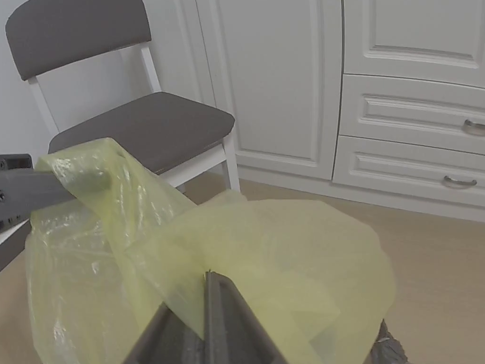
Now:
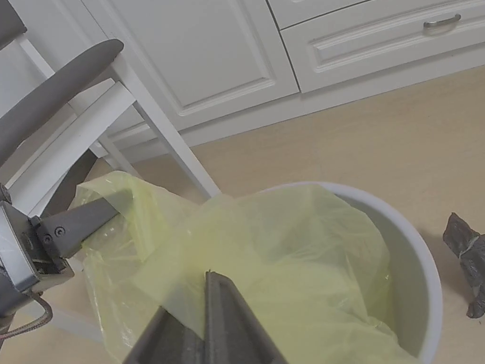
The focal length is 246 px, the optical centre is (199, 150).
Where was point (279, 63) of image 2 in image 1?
[327, 155]
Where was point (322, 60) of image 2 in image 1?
[358, 168]
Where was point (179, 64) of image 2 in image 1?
[254, 120]
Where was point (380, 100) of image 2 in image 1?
[387, 213]
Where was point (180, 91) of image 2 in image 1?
[245, 137]
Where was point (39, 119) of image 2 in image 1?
[172, 161]
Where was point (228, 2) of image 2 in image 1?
[312, 98]
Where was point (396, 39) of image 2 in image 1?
[419, 178]
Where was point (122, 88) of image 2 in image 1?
[221, 149]
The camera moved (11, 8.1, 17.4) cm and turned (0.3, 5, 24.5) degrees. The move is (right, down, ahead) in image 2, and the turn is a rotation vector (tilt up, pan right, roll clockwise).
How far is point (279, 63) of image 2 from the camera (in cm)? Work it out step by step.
Same point in image 1: (327, 155)
Lens distortion: too large to triangulate
Estimated depth ≈ 57.2 cm
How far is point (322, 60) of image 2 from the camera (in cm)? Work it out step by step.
Same point in image 1: (358, 168)
Lens distortion: too large to triangulate
Estimated depth ≈ 54.3 cm
